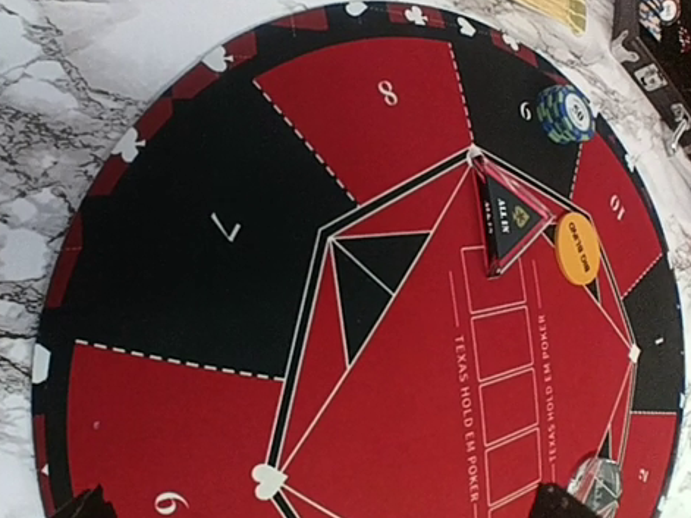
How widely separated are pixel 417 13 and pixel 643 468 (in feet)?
1.236

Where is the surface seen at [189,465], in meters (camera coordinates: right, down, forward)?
(-0.062, 0.084, 0.183)

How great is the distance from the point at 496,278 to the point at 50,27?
10.32 inches

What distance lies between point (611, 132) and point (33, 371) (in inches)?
16.43

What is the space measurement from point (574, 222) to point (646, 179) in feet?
0.467

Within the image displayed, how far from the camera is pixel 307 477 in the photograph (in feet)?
0.671

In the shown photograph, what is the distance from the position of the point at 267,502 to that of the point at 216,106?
0.176 meters

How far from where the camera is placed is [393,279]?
0.239m

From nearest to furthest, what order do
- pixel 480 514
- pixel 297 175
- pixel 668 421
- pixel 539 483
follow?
pixel 297 175 → pixel 480 514 → pixel 539 483 → pixel 668 421

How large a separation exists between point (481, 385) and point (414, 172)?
11.9cm

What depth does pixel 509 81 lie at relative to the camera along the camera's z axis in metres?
0.304

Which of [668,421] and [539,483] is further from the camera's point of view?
[668,421]

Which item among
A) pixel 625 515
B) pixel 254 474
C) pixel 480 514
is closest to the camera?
pixel 254 474

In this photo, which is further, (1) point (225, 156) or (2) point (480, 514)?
(2) point (480, 514)

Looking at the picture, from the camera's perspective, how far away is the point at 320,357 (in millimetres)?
216

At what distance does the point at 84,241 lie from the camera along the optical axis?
6.93 inches

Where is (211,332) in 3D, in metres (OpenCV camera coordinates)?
(-0.054, 0.030, 0.195)

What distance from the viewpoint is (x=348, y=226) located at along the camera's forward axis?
23.1 centimetres

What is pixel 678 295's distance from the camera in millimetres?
381

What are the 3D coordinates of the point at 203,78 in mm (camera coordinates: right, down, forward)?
(-64, -82, 208)

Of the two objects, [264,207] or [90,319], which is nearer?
[90,319]

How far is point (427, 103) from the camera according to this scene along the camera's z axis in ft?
0.873

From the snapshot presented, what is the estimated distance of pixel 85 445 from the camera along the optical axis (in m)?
0.165
